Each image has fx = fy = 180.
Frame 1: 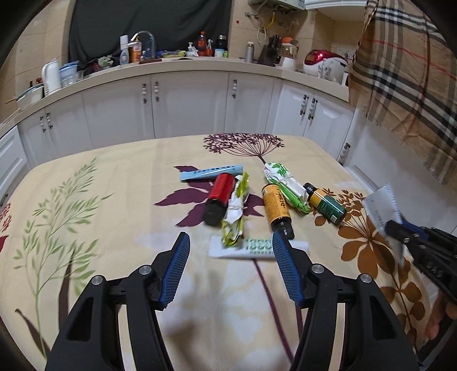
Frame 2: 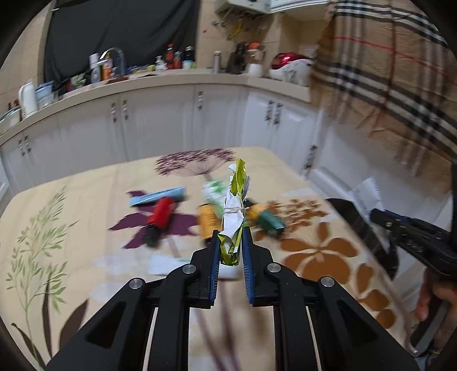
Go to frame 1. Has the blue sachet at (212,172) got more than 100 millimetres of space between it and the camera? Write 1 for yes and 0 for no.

1

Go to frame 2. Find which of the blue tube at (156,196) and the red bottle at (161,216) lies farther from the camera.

the blue tube

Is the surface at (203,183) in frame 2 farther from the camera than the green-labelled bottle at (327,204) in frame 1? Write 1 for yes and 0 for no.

1

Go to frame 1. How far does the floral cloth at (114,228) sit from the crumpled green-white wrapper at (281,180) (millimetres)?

about 210 millimetres

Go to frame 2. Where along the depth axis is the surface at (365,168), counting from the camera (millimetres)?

about 465 millimetres

